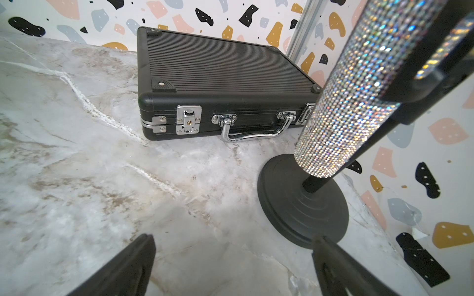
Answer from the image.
The rhinestone-covered microphone is positioned to the gripper's right.
In the left-right direction, the chrome latch is displaced from the claw by 54 millimetres to the left.
To point right at the black case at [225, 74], I need to shift 14 millimetres to the left and 68 millimetres up.
In the eye-in-hand camera, the up/down gap between the gripper's aim and the rhinestone-covered microphone is 66 millimetres up.
For the arm to point straight at the chrome latch, its up/down shift in the gripper's own frame is 27 millimetres up.
The approach-axis offset between the TCP and the black case is 197 millimetres.
For the fingertips to be even with the rhinestone-covered microphone, the arm must advance 34 millimetres.
